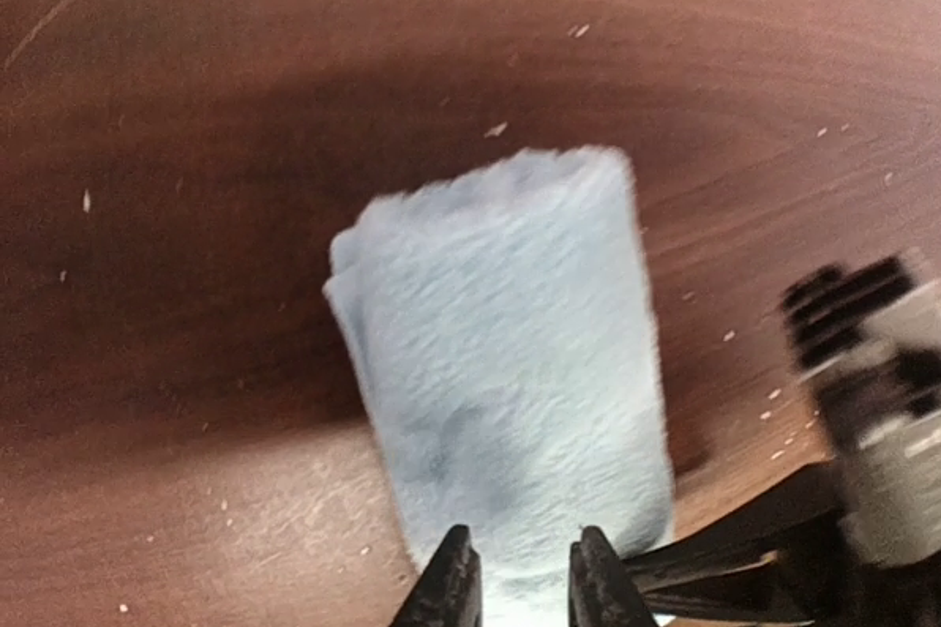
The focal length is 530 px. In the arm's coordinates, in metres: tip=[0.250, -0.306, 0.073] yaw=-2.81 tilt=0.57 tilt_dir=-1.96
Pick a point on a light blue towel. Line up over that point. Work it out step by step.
Light blue towel: at (485, 291)
Going straight down, the gripper lands at: (480, 499)
Error right in the image: about -0.001 m
Error up in the image: about 0.049 m
Image right, in the arm's axes = (cos(yaw), sin(yaw)) = (cos(-2.81), sin(-2.81)) = (-0.946, -0.326)
Image up, in the arm's axes = (-sin(yaw), cos(yaw)) = (0.326, -0.946)
Move = error right * image right + error up * image up = -0.001 * (-0.946, -0.326) + 0.049 * (0.326, -0.946) = (0.017, -0.046) m
Goal = tip + move = (0.250, -0.306) + (0.017, -0.046) = (0.267, -0.352) m
Length of the move = sqrt(0.017^2 + (-0.046)^2) = 0.049 m
Lined up already (within 0.02 m)? 0.049 >= 0.02, so no
